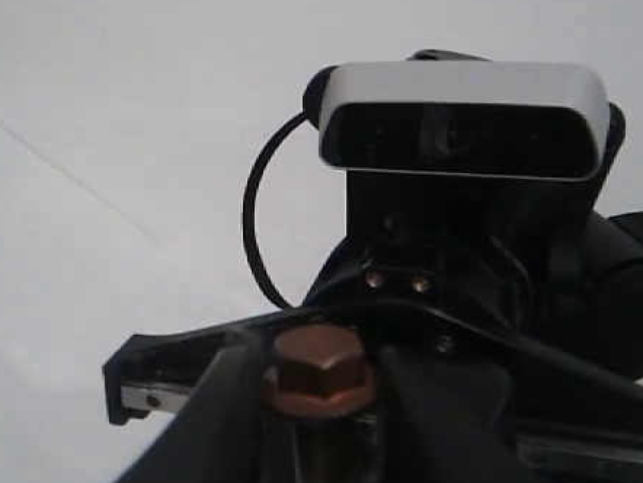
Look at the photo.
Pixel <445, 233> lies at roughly 22.1 cm from the camera.
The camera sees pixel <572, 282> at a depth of 28.9 cm.
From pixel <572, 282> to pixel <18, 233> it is 47.0 cm.
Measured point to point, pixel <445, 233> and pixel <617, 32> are 51.7 cm apart.
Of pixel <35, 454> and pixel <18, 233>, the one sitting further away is pixel <18, 233>.
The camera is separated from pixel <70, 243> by 63.8 cm.
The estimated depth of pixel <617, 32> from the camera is 64.6 cm.
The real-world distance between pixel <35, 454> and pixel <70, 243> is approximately 25.8 cm.
